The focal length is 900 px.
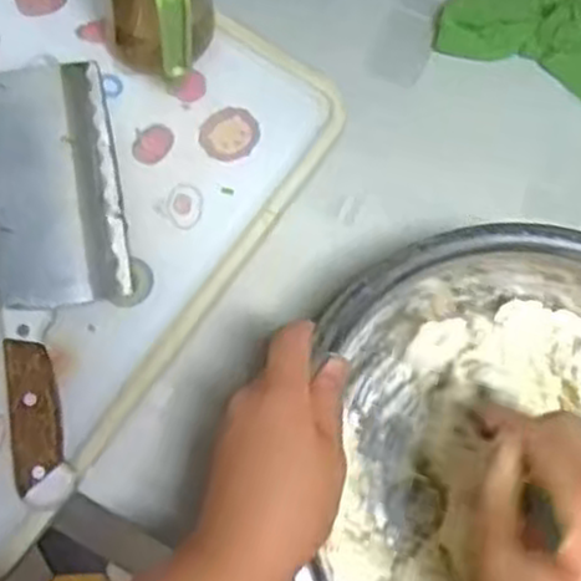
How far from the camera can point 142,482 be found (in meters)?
0.56

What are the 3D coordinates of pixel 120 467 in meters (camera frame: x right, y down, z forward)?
(-0.102, 0.104, 0.550)

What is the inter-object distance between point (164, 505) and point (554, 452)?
0.836ft

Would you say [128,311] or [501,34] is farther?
[501,34]

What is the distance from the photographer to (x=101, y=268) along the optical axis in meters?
0.55

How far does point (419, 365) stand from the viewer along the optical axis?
0.56 m

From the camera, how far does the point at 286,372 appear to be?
17.84 inches

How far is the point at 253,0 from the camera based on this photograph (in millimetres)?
626

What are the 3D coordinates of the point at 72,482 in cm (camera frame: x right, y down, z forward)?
(-12.1, 10.5, 50.9)

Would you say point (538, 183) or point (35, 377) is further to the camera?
point (538, 183)

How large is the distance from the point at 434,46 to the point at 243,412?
12.70 inches

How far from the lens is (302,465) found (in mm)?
431

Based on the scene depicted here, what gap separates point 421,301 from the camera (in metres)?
0.58

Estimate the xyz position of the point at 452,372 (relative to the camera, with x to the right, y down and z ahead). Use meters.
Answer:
(0.089, 0.044, 0.536)

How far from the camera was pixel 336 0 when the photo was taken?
25.40 inches

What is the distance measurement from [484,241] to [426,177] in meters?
0.12

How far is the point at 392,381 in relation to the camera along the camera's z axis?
58.1cm

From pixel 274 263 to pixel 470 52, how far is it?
210 millimetres

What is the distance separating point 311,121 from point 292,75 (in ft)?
0.11

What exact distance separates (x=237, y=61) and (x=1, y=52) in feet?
0.54
